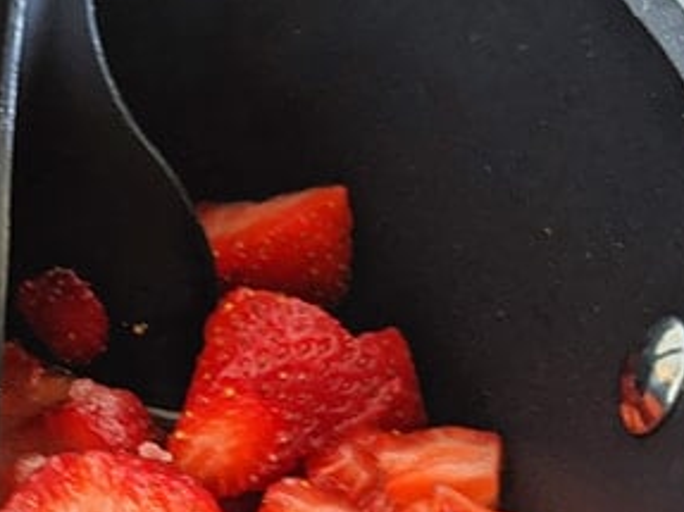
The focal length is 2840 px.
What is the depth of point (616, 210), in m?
0.325
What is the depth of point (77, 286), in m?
0.370
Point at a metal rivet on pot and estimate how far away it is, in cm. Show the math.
Location: (654, 377)
Opposite edges: (635, 434), (675, 317)
Size in pixels = √((675 - 635)² + (434 - 317)²) = 124 px
Physical size ≈ 1.4 cm
Depth = focal length × physical size / size in pixels = 2840 × 1.4 / 124 = 32.1 cm
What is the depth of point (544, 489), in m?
0.338
